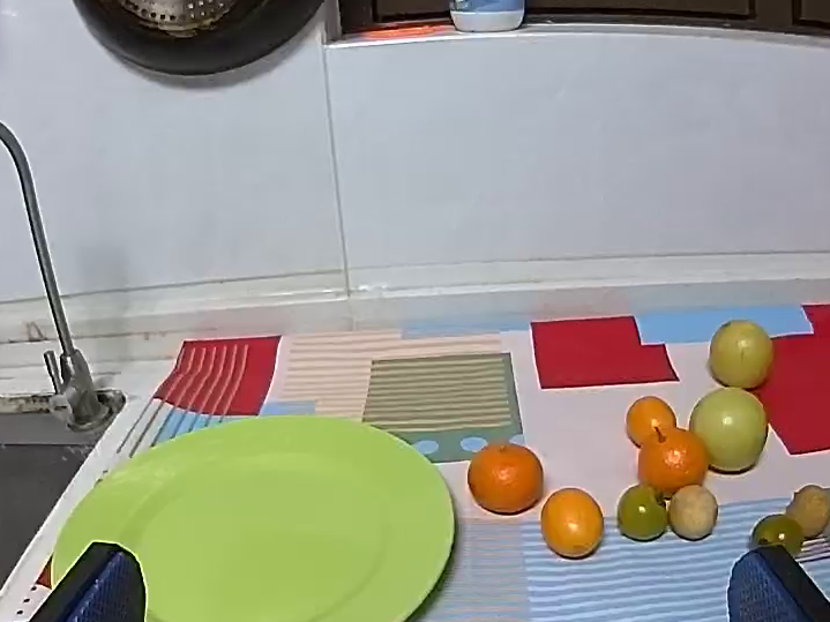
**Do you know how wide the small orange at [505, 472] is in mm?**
41 mm

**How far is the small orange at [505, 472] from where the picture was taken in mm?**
380 mm

